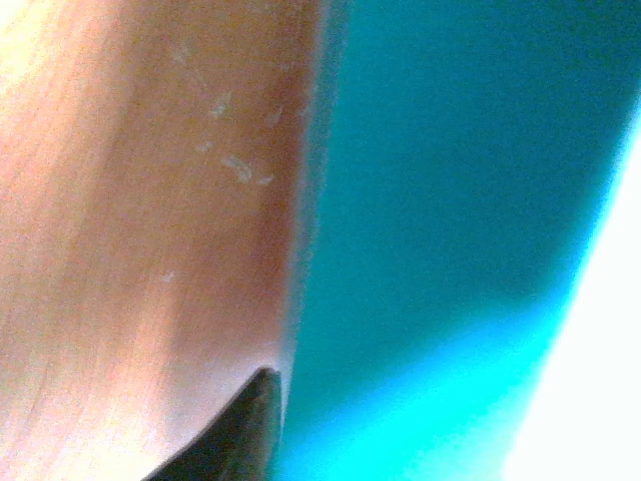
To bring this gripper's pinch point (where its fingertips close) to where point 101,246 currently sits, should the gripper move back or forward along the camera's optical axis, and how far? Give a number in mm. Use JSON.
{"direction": "forward", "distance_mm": 59}

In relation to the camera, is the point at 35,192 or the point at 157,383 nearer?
the point at 35,192

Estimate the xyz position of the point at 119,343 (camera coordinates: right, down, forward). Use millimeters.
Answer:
(-92, 48, 179)

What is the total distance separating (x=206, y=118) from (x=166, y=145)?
0.023 m

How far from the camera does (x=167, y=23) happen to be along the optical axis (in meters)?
0.145

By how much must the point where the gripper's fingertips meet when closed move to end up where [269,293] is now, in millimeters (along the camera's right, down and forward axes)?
(-35, 4, 167)

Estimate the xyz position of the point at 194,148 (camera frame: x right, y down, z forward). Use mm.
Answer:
(-56, -40, 175)

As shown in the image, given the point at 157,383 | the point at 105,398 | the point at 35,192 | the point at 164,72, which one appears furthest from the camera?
the point at 157,383

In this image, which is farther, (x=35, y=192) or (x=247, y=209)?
(x=247, y=209)

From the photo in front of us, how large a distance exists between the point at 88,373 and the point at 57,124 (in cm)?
10.7

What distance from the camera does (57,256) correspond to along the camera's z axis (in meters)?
0.143

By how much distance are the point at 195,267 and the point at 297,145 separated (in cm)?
9.2

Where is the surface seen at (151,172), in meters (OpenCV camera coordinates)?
(-0.070, -0.027, 0.162)

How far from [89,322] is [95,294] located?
1.3 centimetres

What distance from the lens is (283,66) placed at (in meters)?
0.202

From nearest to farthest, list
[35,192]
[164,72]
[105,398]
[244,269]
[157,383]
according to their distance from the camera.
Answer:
[35,192], [164,72], [105,398], [157,383], [244,269]

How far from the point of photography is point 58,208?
137 mm

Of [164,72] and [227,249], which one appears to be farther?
[227,249]

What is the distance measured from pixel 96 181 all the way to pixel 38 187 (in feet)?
0.063

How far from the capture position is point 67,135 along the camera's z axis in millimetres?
131

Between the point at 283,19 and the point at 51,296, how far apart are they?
0.160m

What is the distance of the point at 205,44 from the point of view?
0.162 meters

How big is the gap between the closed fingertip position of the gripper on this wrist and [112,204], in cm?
11.1

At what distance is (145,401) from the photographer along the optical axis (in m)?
0.204

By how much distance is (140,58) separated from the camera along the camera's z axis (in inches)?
5.60

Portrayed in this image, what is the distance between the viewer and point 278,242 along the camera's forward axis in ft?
0.823

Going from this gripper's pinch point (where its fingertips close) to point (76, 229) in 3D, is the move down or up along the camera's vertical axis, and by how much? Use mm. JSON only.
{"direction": "up", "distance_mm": 36}
